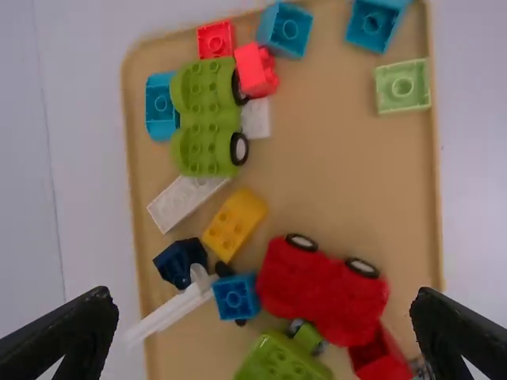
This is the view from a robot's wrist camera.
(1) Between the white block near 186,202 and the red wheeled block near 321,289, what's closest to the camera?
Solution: The red wheeled block is closer to the camera.
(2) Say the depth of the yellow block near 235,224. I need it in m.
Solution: Estimated at 0.254 m.
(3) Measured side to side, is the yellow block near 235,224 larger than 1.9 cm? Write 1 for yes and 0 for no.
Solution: 1
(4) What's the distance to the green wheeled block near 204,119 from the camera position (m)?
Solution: Estimated at 0.252 m.
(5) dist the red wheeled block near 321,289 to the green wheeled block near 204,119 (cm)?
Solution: About 16.1 cm apart.
